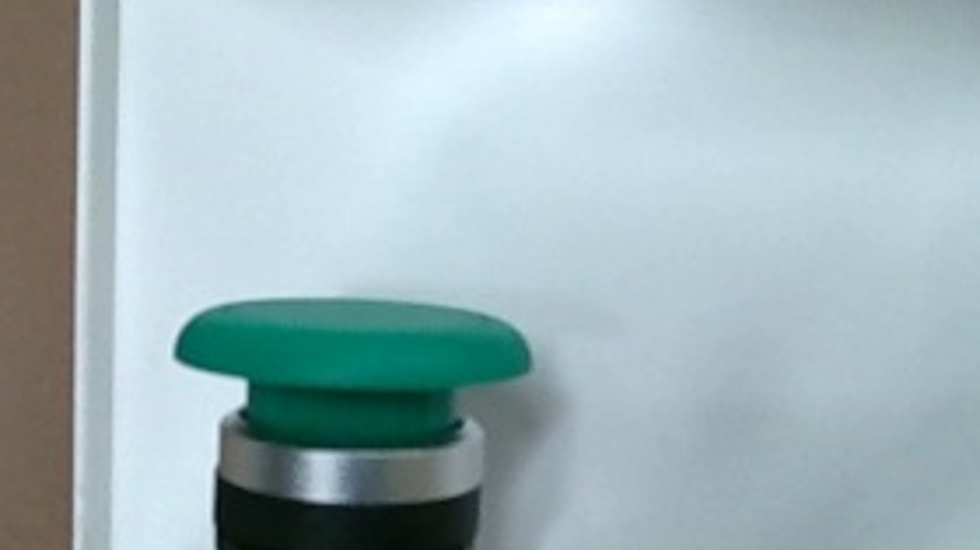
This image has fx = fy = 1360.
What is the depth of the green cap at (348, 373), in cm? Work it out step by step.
Physical size: about 3.5 cm
Opposite edges: (218, 373), (523, 373)
Apparent size = 523 - 218 = 305 px
Distance = focal length * physical size / apparent size = 1360 * 3.5 / 305 = 15.6 cm
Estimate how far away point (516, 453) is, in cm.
21.2
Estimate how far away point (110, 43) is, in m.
0.215
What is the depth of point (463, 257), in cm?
21.0
